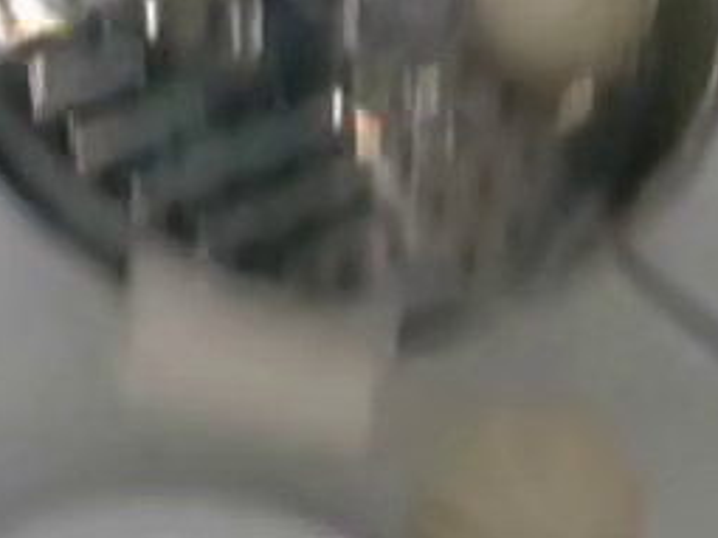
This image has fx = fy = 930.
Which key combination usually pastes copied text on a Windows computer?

Ctrl + V

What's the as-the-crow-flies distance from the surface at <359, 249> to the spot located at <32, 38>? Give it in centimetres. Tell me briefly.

13.4 centimeters or so.

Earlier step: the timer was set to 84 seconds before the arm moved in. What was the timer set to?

84 seconds

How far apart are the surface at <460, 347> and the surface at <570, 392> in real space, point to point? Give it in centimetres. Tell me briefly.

They're about 7.2 centimeters apart.

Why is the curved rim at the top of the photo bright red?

It isn't red; the curved rim looks dark, close to black or dark grey.

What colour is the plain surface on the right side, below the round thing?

Grey

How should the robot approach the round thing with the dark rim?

Move in slowly and get a sharper view first, since the picture is too blurry to judge its edges well.

